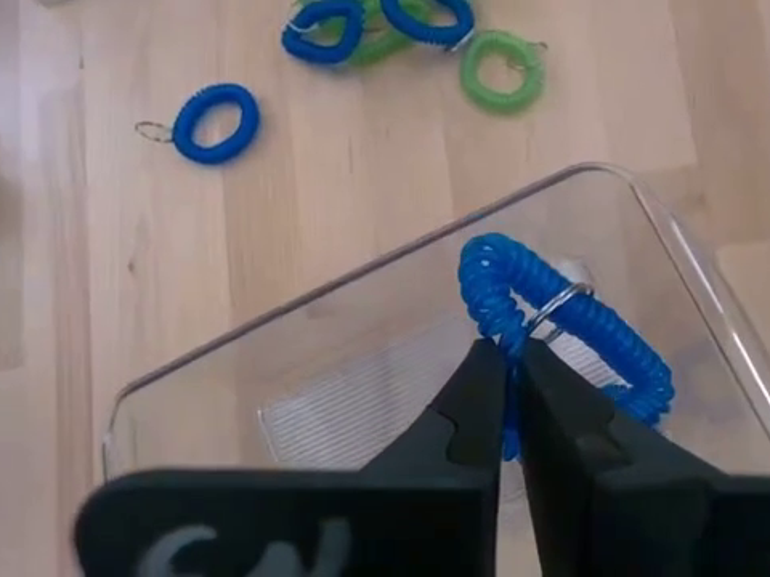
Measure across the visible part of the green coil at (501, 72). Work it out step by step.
True size ≈ 4.9 cm
Opposite edges: (461, 72), (544, 72)
Size in the image = 544 − 461 = 83 px
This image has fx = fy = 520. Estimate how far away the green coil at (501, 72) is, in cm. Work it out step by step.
Depth = focal length × true size / size in the image = 520 × 4.9 / 83 = 30.7 cm
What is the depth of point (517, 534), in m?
0.271
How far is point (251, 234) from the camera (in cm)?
31.4
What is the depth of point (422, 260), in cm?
29.9
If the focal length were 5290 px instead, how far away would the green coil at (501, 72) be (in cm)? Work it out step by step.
Depth = focal length × true size / size in the image = 5290 × 4.9 / 83 = 312.3 cm
